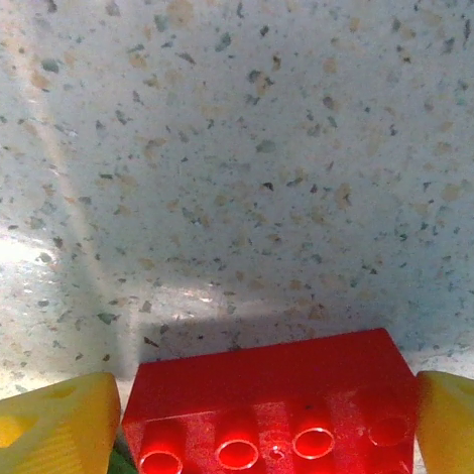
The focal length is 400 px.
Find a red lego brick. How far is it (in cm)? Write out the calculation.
Location: (319, 410)
Endpoints: (128, 406), (416, 406)
Apparent span = 416 - 128 = 288 px
True span ≈ 6.3 cm
Distance = focal length × true span / apparent span = 400 × 6.3 / 288 = 8.8 cm
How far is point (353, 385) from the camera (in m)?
0.085
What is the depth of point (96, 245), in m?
0.086
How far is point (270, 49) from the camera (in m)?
0.073
